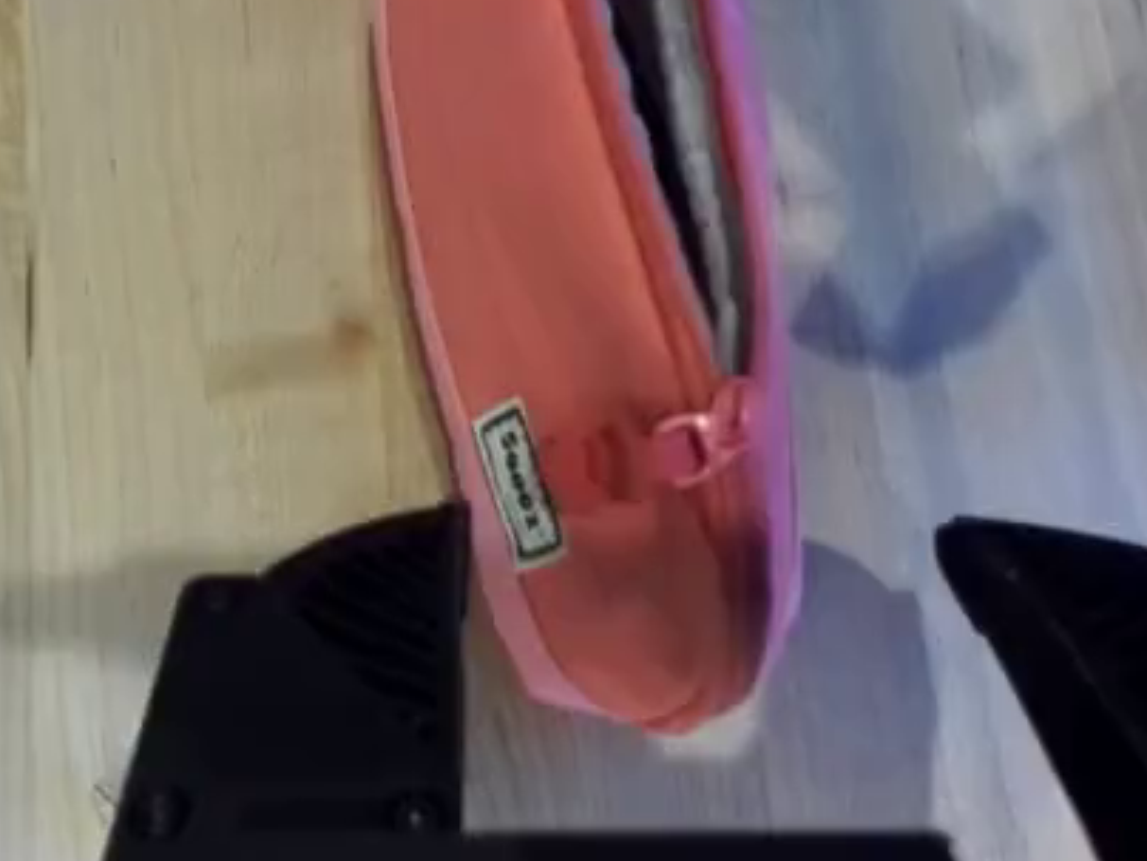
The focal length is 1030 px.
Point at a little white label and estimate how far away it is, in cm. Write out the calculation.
Pixel: (518, 487)
Edge pixels: (494, 408), (541, 563)
Size in pixels = √((541 − 494)² + (563 − 408)²) = 162 px
Physical size ≈ 3.7 cm
Depth = focal length × physical size / size in pixels = 1030 × 3.7 / 162 = 23.5 cm
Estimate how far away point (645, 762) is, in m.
0.27
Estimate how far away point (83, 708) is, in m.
0.26
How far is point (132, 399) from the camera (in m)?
0.27
